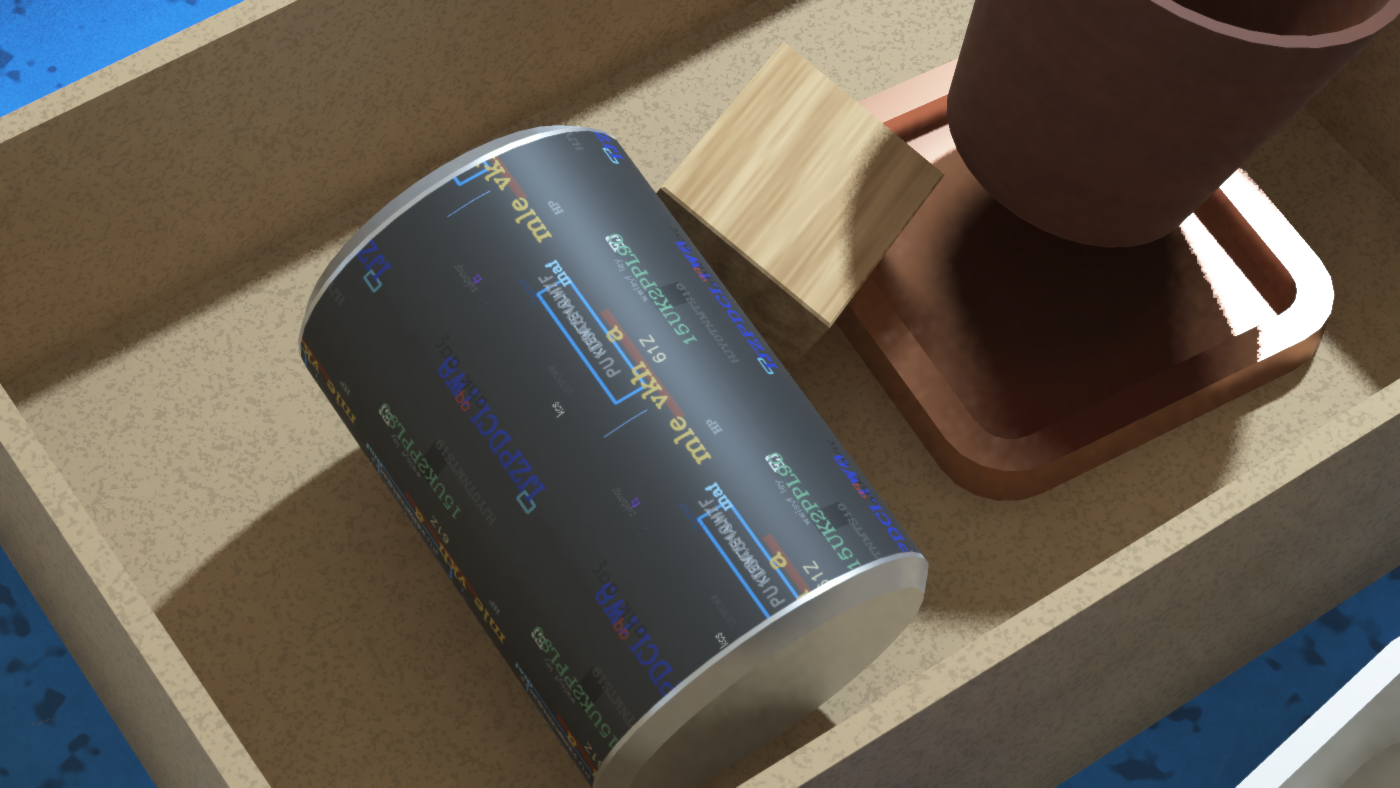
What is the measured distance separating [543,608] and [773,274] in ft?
0.318

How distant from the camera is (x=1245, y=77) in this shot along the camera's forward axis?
0.563m

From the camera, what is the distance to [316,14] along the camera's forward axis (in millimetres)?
594

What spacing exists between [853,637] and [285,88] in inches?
6.57

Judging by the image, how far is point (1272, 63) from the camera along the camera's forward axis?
55.9 centimetres

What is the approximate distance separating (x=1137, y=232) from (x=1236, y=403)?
4.3 centimetres

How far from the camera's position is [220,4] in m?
0.685

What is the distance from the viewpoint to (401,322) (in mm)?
538

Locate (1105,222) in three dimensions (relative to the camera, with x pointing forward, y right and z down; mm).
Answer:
(609, 83, -35)

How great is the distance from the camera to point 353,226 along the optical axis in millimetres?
647

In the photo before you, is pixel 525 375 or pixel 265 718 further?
pixel 265 718

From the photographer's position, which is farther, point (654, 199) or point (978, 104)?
point (978, 104)

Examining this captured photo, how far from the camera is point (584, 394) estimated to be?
0.526 meters

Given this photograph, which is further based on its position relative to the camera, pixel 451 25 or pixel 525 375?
pixel 451 25

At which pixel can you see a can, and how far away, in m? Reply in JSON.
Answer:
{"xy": [607, 458], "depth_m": 0.523}

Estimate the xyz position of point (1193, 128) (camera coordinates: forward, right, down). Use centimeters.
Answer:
(57.8, 9.6, -5.1)

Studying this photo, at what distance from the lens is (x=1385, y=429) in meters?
0.541

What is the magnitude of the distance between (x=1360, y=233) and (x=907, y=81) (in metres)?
0.104
